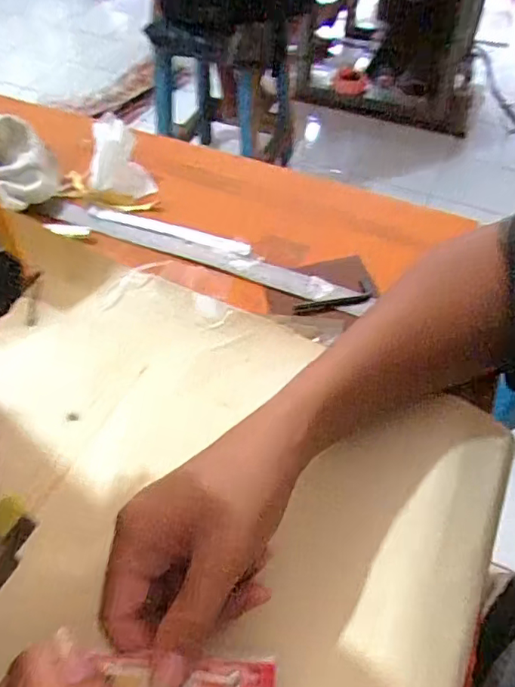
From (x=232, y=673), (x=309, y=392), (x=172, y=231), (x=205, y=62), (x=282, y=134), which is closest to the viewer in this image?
(x=232, y=673)

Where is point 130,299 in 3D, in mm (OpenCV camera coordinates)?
(-106, -37, 452)

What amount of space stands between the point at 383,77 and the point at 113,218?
216.8 cm

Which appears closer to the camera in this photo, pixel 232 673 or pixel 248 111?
pixel 232 673

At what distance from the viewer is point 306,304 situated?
1.535ft

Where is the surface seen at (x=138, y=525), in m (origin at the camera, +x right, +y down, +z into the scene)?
(-0.062, 0.095, 0.282)

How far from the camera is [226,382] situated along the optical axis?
422 mm

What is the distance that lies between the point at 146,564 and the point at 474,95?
2.476m

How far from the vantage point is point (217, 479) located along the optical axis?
0.296 m

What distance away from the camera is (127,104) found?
86.03 inches

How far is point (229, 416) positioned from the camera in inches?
16.12

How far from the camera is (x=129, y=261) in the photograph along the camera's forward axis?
0.516m

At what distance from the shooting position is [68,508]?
0.355 meters

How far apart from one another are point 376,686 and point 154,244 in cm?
39.5

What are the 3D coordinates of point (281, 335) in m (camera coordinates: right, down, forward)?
(0.019, -0.006, 0.435)

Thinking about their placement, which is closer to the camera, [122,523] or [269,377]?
[122,523]

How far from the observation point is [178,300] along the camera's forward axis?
44.8cm

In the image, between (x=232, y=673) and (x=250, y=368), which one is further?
(x=250, y=368)

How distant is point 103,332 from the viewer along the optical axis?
440mm

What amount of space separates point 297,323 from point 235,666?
10.04 inches

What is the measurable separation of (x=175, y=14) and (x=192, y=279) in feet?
4.199

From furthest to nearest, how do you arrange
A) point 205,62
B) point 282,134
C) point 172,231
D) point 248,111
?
point 282,134
point 248,111
point 205,62
point 172,231

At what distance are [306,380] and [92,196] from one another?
13.33 inches
